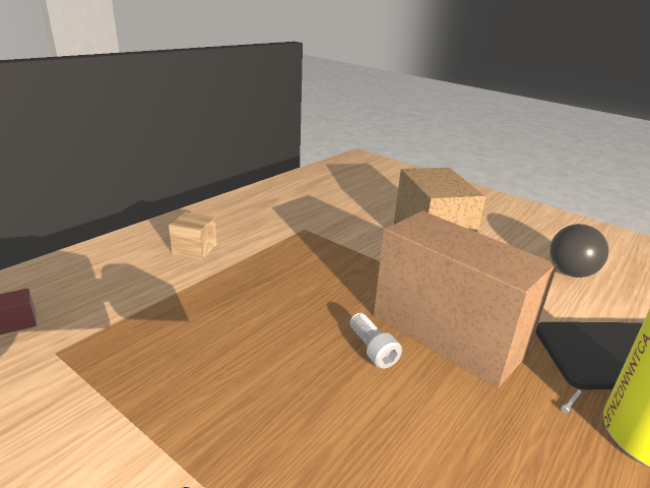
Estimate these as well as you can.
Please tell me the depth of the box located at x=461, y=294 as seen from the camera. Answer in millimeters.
Looks like 354 mm.
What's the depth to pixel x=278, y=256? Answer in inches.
20.3 in from the camera.
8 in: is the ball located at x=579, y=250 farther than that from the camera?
Yes
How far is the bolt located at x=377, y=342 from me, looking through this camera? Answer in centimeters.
I'd estimate 36.6 cm.
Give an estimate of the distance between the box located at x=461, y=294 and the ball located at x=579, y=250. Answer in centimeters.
That's roughly 19.8 cm.
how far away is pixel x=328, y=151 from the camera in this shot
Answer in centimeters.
Close to 274.2 cm.
